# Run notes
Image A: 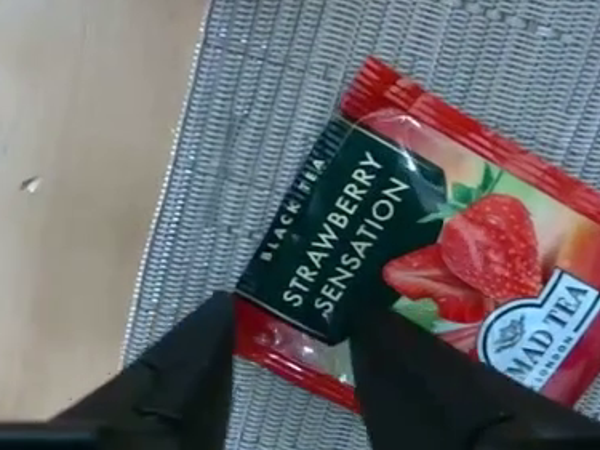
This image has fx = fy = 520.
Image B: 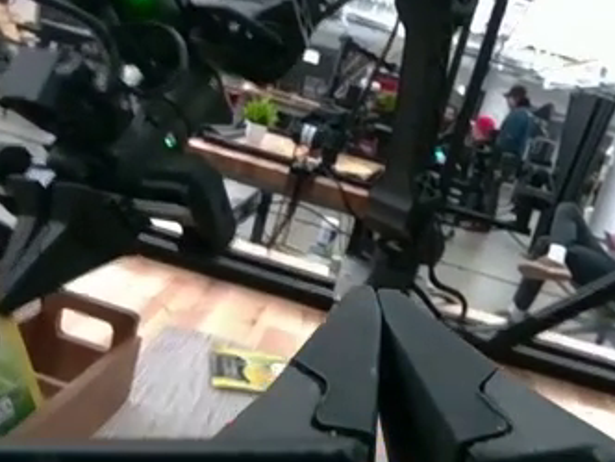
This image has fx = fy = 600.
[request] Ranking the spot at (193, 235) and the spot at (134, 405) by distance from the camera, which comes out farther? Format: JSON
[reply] {"result": "spot at (134, 405)"}
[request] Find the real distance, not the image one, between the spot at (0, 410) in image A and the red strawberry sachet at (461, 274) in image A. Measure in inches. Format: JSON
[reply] {"result_in": 3.9}
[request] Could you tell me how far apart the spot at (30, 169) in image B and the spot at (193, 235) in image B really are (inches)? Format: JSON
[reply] {"result_in": 4.3}
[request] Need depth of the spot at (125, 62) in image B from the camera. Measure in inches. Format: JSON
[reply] {"result_in": 14.6}
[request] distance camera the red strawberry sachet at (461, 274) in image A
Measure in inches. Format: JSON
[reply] {"result_in": 4.2}
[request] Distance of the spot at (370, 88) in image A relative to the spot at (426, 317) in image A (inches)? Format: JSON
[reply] {"result_in": 1.8}
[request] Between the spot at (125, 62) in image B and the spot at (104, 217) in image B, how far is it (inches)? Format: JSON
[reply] {"result_in": 3.9}
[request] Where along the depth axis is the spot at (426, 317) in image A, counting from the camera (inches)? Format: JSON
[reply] {"result_in": 4.2}
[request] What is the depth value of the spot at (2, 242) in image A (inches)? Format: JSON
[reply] {"result_in": 3.8}
